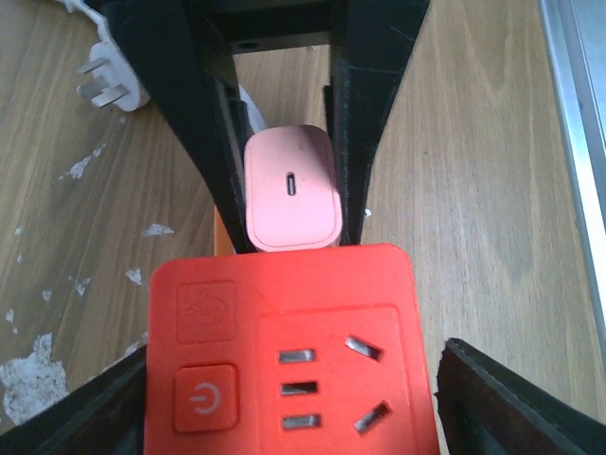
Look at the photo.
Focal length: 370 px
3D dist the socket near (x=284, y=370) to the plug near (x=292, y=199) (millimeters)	49
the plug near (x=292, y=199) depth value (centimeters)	10.8
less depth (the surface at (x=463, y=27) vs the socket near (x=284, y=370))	socket near (x=284, y=370)
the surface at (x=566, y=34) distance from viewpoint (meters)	0.224
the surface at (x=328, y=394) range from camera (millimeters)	75
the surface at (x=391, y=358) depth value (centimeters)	7.7
